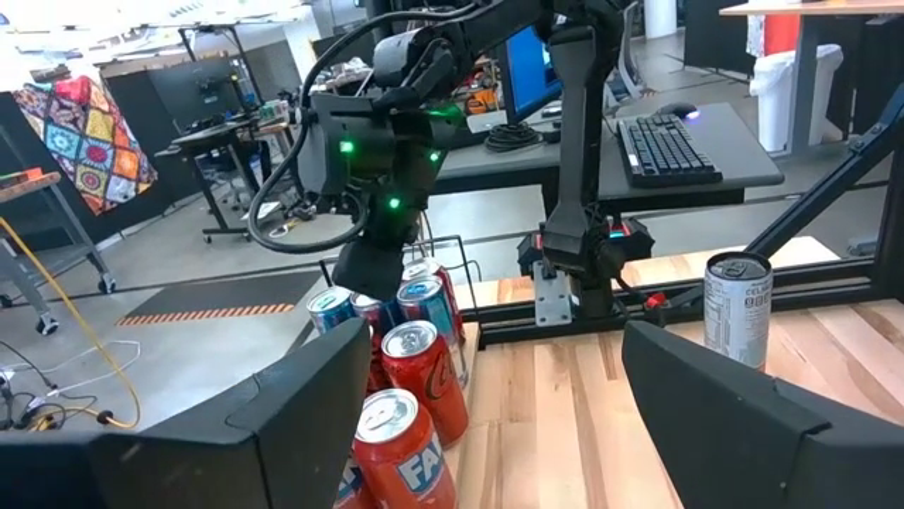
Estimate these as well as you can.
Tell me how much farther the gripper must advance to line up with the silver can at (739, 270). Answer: About 305mm.
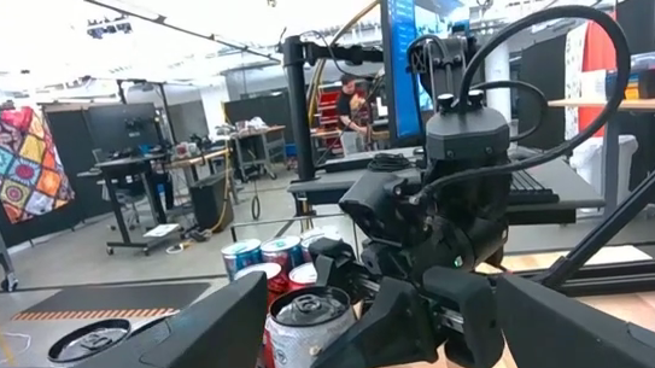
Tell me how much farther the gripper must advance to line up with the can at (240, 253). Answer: About 361mm.
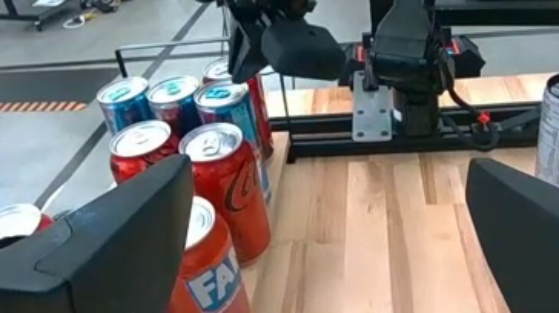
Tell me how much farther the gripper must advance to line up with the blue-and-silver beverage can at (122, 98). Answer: About 361mm.
